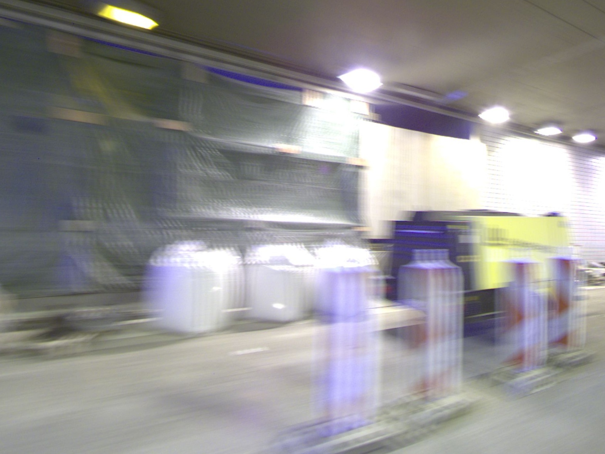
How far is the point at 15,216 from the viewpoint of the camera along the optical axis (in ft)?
17.8

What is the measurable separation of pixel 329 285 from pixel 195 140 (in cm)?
331

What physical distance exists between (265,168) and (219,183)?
3.12 ft

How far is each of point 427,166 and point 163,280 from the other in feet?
22.4

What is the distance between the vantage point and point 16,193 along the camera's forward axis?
5.42m

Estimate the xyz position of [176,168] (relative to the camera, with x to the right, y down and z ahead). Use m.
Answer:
(-2.14, -0.95, 6.49)

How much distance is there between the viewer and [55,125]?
5599mm

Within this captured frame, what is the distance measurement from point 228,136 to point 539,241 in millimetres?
5323

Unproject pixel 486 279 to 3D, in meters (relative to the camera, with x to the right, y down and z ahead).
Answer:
(2.33, 0.64, 4.75)

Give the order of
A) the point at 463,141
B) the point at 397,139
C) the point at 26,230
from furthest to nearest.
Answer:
the point at 463,141, the point at 397,139, the point at 26,230

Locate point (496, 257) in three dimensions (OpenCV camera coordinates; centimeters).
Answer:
(215, 32, 414)

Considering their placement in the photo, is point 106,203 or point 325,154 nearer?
point 106,203

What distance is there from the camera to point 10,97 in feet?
17.7

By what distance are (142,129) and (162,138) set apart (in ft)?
1.10

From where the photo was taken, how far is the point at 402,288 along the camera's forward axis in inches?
213

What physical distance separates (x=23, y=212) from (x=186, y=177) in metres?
2.34

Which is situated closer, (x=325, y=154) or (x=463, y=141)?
(x=325, y=154)

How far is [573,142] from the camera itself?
12593 millimetres

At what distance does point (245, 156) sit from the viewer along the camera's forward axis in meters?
7.11

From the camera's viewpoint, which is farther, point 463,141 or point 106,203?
point 463,141

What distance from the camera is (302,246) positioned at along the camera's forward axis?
24.9 ft

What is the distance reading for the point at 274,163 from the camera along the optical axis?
744 centimetres

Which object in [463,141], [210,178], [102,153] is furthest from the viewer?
[463,141]
